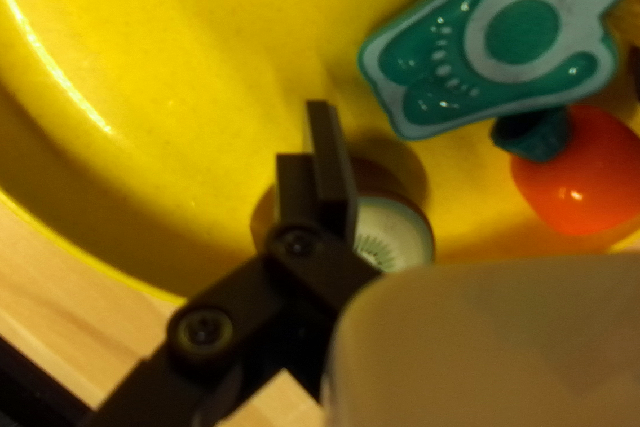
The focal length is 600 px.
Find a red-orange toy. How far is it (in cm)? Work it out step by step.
Pixel: (585, 185)
Edge pixels: (554, 109), (612, 227)
Apparent size = √((612 − 554)² + (227 − 109)²) = 131 px
Real size ≈ 3.5 cm
Distance = focal length × real size / apparent size = 600 × 3.5 / 131 = 16.0 cm
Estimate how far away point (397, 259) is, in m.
0.167
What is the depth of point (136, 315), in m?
0.190
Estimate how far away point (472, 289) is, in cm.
7.4
